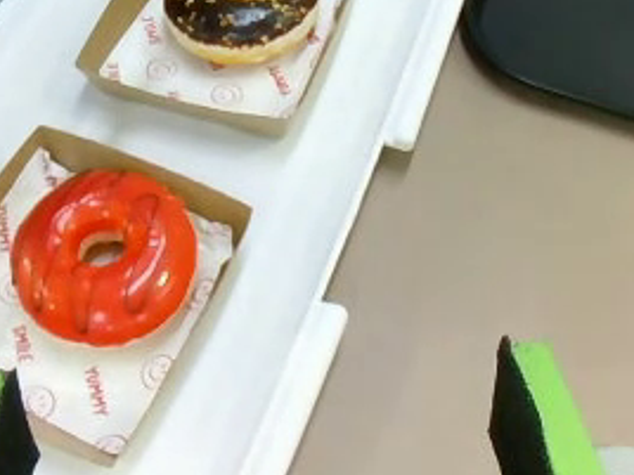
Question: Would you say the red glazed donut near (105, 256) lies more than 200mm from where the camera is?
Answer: Yes

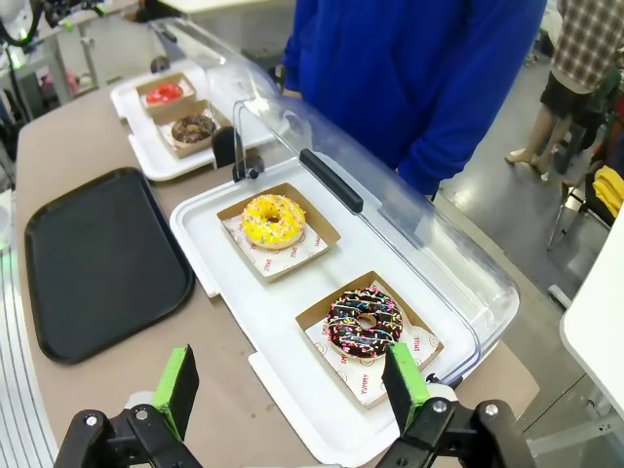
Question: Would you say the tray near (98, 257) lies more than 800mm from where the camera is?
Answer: No

